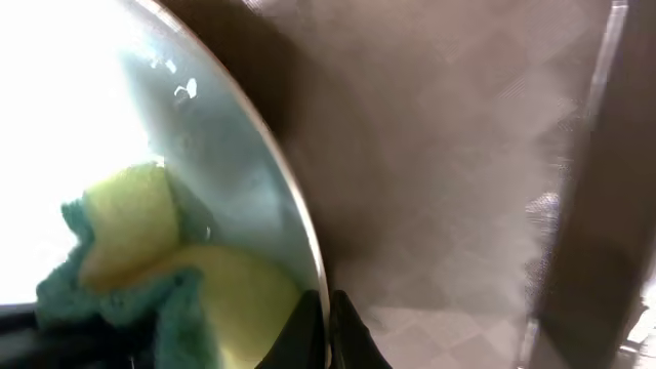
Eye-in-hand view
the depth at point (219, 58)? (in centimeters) 9
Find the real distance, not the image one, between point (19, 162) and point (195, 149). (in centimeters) 7
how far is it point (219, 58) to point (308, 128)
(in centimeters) 3
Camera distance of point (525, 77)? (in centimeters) 8
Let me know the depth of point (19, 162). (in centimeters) 12
